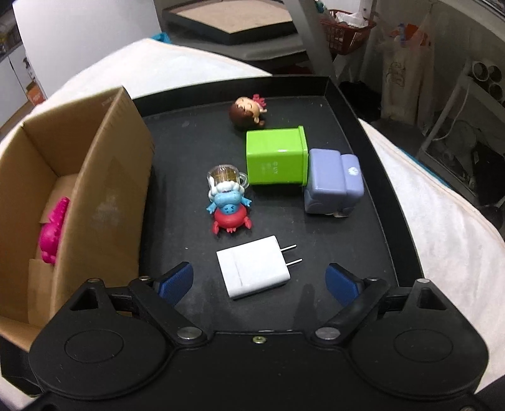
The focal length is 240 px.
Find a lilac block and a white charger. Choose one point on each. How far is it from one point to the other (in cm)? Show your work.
Lilac block: at (333, 185), depth ≈ 16.6 cm
White charger: at (252, 269), depth ≈ 15.5 cm
Offset in the image plane ≈ 8.2 cm
Depth offset = 16.6 - 15.5 = 1.1 cm
Total distance = √(offset in the image plane² + depth offset²) = √(8.2² + 1.1²) = 8.3 cm
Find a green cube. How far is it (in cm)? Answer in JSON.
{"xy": [275, 156], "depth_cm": 17.6}
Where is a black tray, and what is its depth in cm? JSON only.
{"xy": [372, 177], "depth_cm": 20.4}
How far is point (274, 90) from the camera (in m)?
0.267
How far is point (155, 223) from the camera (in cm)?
19.2
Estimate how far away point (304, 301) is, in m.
0.161
